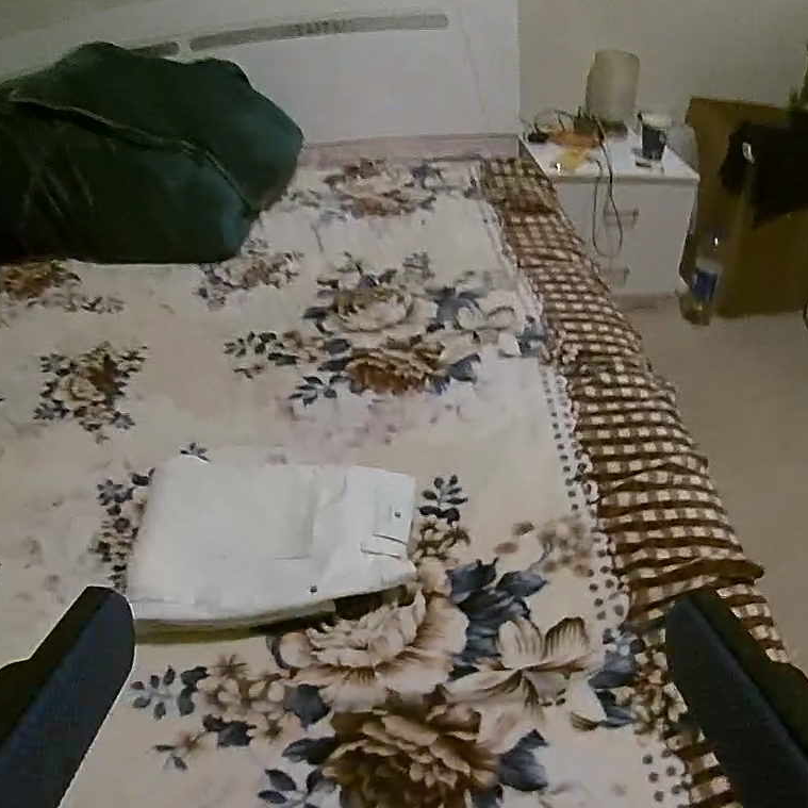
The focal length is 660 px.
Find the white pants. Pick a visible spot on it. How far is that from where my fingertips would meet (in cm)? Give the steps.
Where the fingertips would meet: pixel (407, 588), depth ≈ 12.9 cm
White pants: pixel (274, 541), depth ≈ 65.8 cm
Ahead = object depth − fingertip depth = 65.8 − 12.9 = 52.9 cm
Right of the fingertips ≈ -13.3 cm
Down from the fingertips ≈ 10.1 cm
Distance = √(ahead² + right² + down²) = √(52.9² + (-13.3)² + 10.1²) = 55.5 cm
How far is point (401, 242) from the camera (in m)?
1.213
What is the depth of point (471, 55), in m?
1.573
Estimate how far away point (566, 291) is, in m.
1.072
